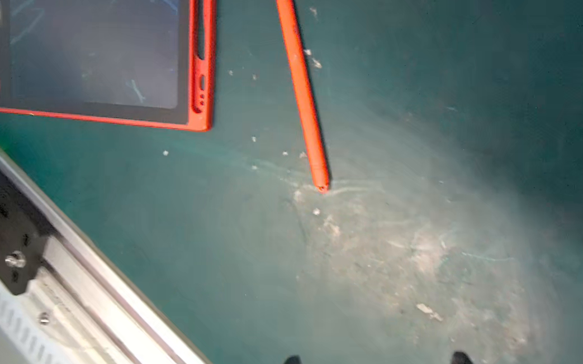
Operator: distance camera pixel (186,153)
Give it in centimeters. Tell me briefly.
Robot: I'd estimate 26.4 centimeters.
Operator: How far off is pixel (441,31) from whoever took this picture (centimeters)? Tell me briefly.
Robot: About 17.1 centimeters.
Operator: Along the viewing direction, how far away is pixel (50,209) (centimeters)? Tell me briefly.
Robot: 34.3 centimeters or so.
